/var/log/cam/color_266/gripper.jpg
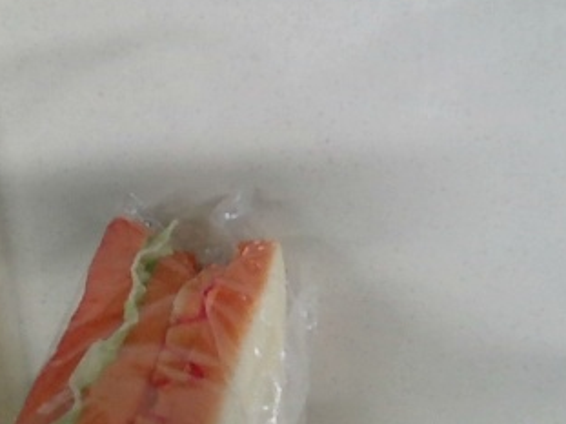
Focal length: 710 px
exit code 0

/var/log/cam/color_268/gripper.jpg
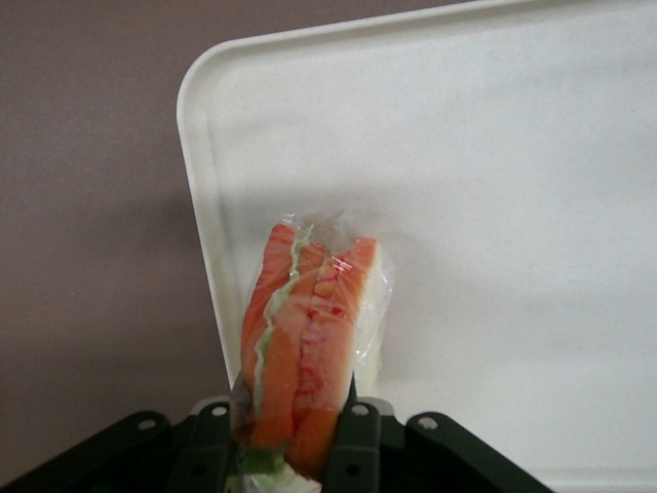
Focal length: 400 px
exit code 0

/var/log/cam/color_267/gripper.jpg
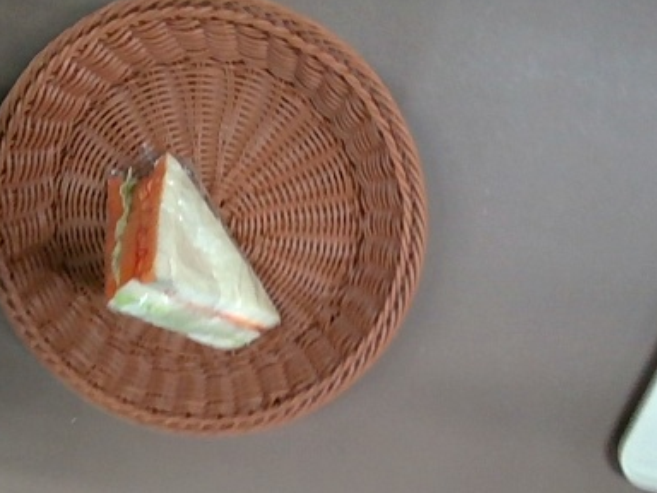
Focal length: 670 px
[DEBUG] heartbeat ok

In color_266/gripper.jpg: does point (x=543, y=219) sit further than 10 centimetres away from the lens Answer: Yes.
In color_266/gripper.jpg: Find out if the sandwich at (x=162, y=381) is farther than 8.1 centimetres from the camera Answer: Yes.
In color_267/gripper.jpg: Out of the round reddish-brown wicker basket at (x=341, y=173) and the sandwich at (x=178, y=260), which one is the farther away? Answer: round reddish-brown wicker basket
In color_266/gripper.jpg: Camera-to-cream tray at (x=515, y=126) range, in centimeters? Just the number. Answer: 19.8
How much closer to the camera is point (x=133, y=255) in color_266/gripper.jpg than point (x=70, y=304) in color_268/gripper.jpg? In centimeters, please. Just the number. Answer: 4.8
